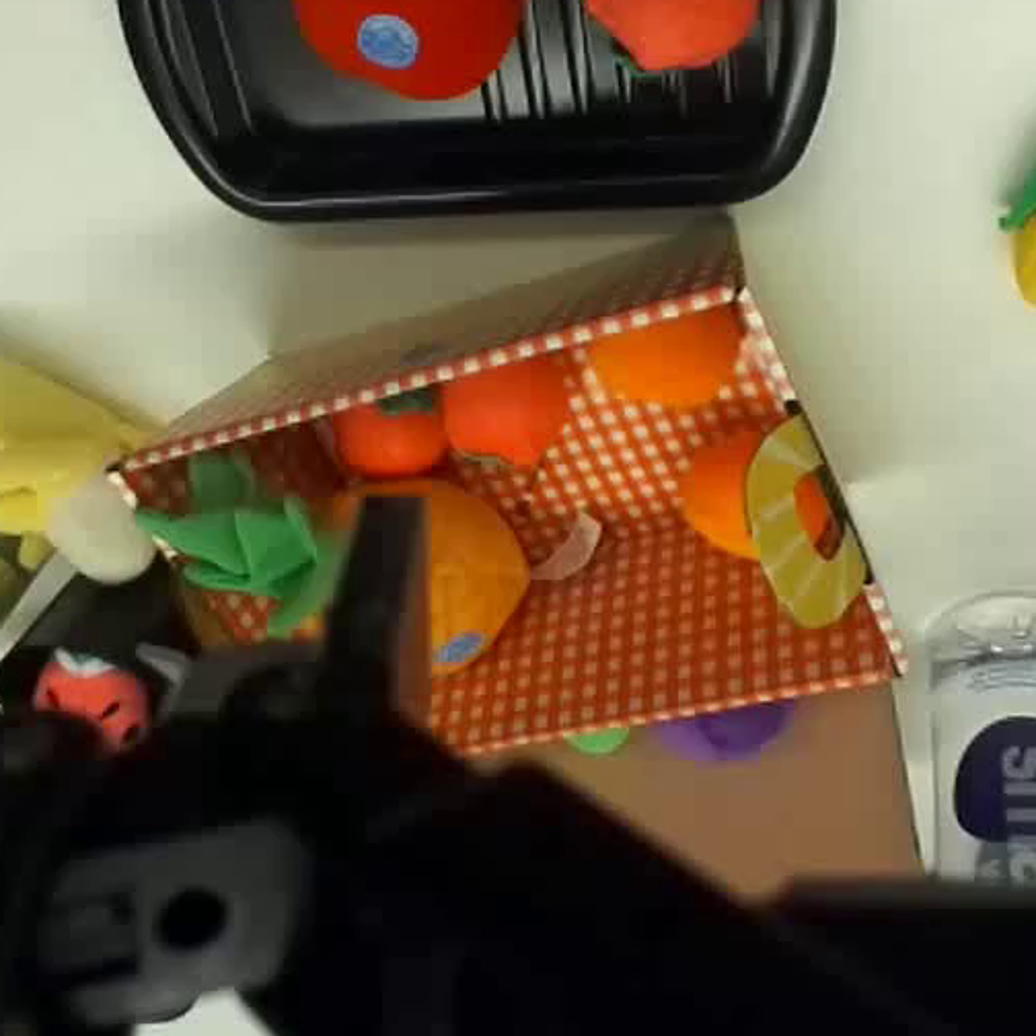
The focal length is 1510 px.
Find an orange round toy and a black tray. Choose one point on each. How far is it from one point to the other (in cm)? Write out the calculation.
Orange round toy: at (498, 403), depth: about 58.0 cm
Black tray: at (580, 136), depth: about 57.3 cm
Difference across the image: about 10.7 cm
Depth difference = 58.0 - 57.3 = 0.7 cm
Distance = sqrt(difference across the image^2 + depth difference^2) = sqrt(10.7^2 + 0.7^2) = 10.7 cm
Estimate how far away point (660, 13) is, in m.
0.500
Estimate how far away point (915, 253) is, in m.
0.578
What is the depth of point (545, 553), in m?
0.680
